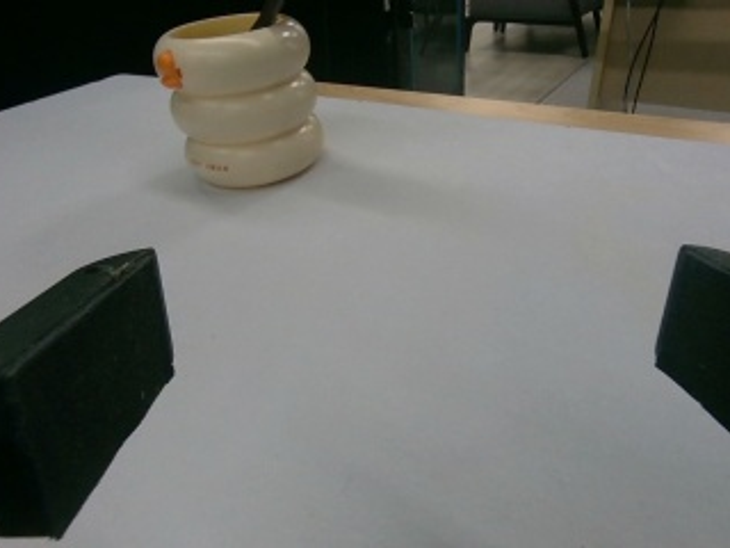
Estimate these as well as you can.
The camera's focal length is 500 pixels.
[INFO] which farther the spot at (322, 430) vs the spot at (669, 103): the spot at (669, 103)
[INFO] the spot at (443, 430)/the spot at (612, 44) closer to camera: the spot at (443, 430)
[INFO] the spot at (553, 204) range from camera: 29.4 cm
[INFO] farther from viewpoint the spot at (245, 501) vs the spot at (518, 44): the spot at (518, 44)
